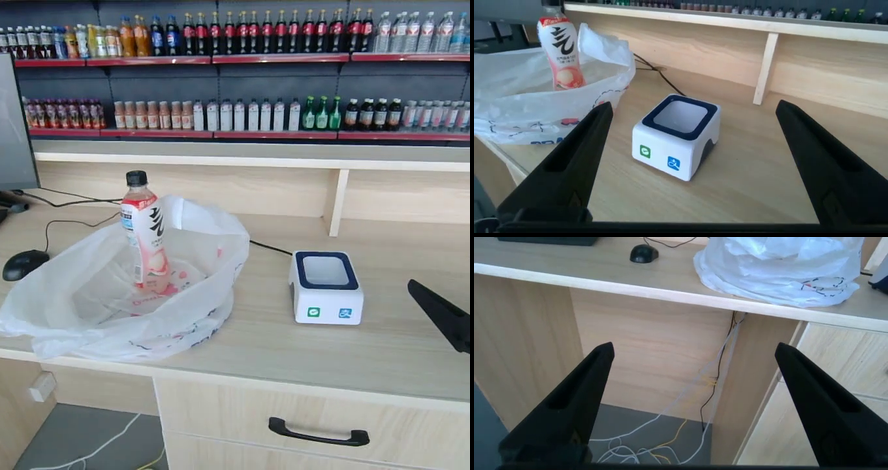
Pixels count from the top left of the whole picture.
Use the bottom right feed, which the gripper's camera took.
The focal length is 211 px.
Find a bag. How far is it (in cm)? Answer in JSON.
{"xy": [778, 266], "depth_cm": 28.7}
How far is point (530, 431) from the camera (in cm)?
6.8
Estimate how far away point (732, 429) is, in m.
0.70
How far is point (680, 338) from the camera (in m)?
0.92
